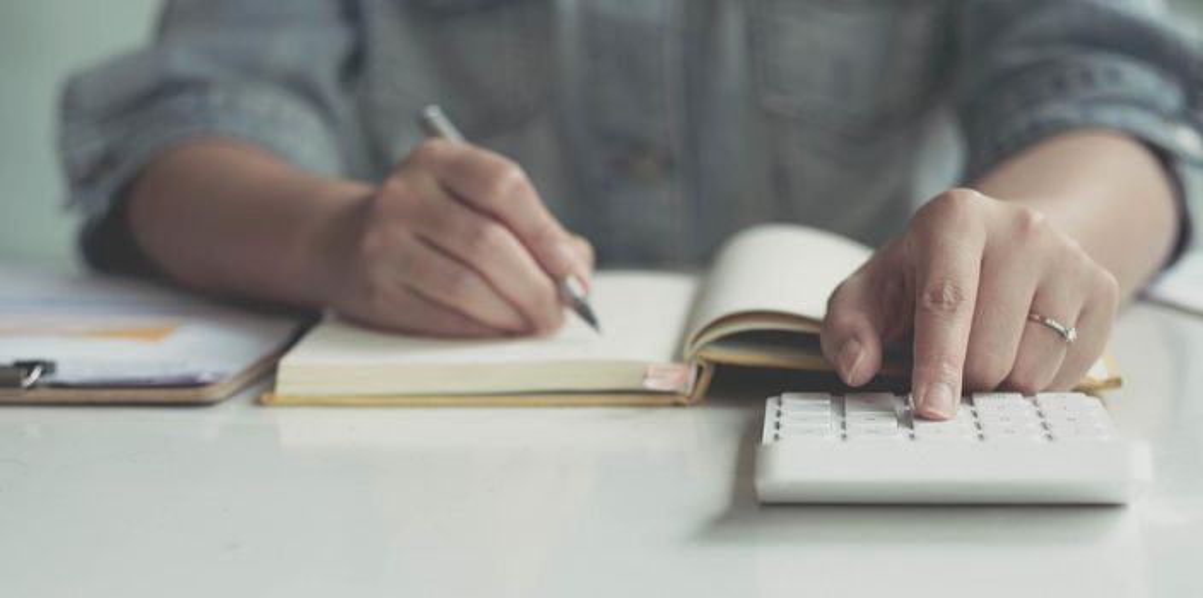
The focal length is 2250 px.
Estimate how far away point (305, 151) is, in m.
1.000
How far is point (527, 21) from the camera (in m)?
1.070
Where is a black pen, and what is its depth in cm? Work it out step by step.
Position in the image: (566, 282)
Endpoints: (424, 108), (600, 330)
Size in the image = √((600 − 424)² + (330 − 108)²) = 283 px
Real size ≈ 10.6 cm
Distance from the camera = focal length × real size ÷ size in the image = 2250 × 10.6 ÷ 283 = 84.3 cm
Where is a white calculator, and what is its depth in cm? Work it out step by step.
Position in the image: (947, 451)
Endpoints: (759, 448), (1149, 455)
Size in the image = √((1149 − 759)² + (455 − 448)²) = 390 px
Real size ≈ 11.0 cm
Distance from the camera = focal length × real size ÷ size in the image = 2250 × 11.0 ÷ 390 = 63.5 cm
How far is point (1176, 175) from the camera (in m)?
0.922
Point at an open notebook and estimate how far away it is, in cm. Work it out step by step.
Position in the image: (612, 363)
Endpoints: (264, 397), (1104, 369)
Size in the image = √((1104 − 264)² + (397 − 369)²) = 840 px
Real size ≈ 28.3 cm
Distance from the camera = focal length × real size ÷ size in the image = 2250 × 28.3 ÷ 840 = 75.8 cm
